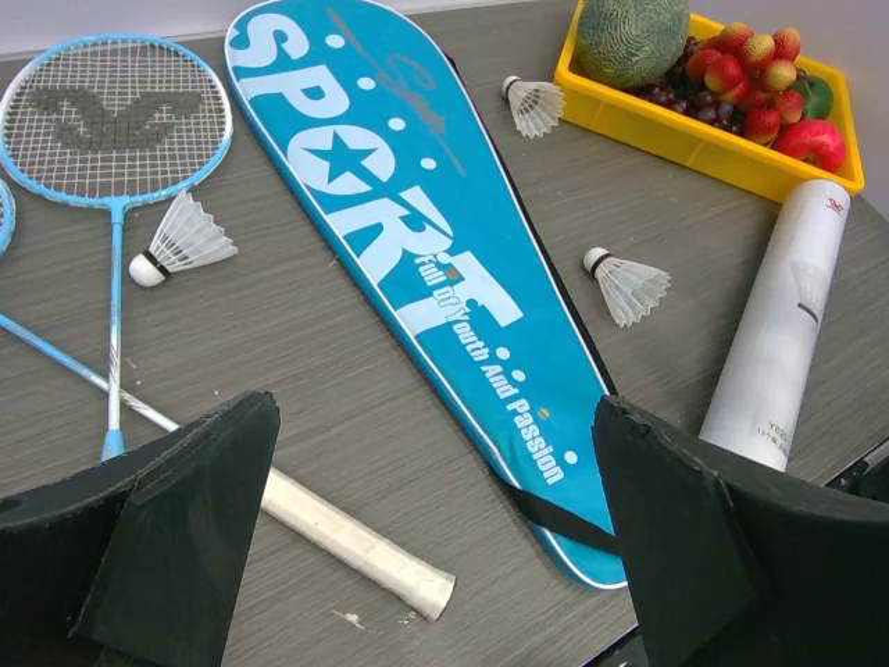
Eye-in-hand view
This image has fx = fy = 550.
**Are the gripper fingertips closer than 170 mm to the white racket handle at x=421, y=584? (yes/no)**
No.

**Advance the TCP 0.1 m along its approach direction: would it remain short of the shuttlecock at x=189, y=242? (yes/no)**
Yes.

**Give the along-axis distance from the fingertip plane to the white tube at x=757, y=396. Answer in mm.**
Approximately 156 mm.

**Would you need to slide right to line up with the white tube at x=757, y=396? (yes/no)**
Yes.

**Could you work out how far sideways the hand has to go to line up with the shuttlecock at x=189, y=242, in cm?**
Left by 19.4 cm.

